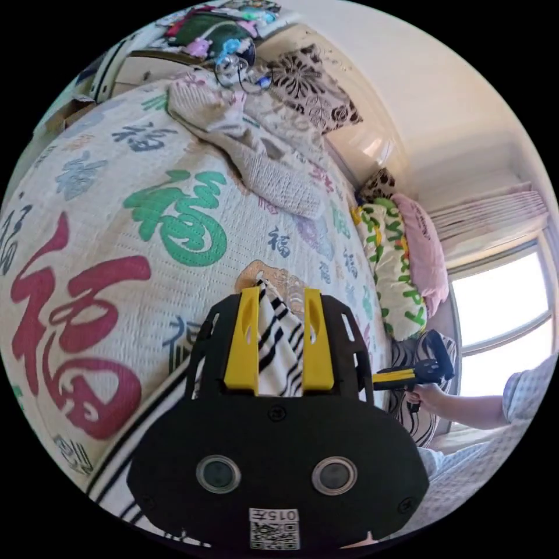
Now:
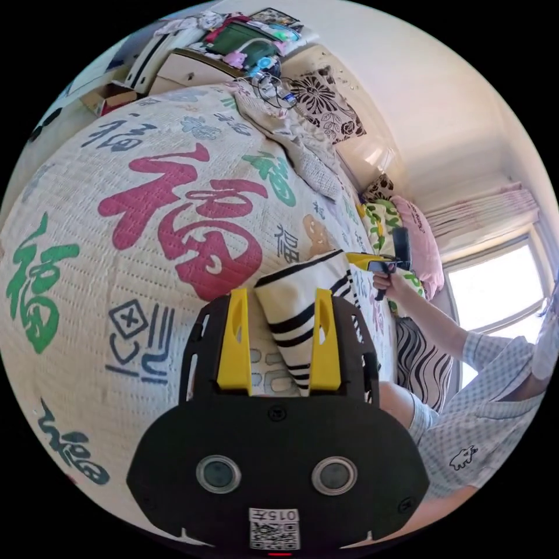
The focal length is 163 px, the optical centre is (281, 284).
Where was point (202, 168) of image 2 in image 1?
[59, 265]
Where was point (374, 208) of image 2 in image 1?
[372, 210]
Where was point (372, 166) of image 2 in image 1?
[370, 158]
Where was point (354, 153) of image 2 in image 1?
[349, 143]
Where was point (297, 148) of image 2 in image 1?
[242, 148]
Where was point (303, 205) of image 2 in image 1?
[242, 249]
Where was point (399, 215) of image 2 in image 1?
[401, 218]
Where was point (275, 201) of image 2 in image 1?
[169, 276]
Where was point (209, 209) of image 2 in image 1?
[68, 344]
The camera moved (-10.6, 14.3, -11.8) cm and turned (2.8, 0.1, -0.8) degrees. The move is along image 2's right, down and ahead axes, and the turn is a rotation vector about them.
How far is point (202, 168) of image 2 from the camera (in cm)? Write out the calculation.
In image 1: (59, 265)
Lens distortion: too large to triangulate
Estimated depth ≈ 17.6 cm
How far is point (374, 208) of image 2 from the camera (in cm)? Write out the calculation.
In image 1: (372, 210)
Lens distortion: too large to triangulate
Estimated depth ≈ 96.5 cm
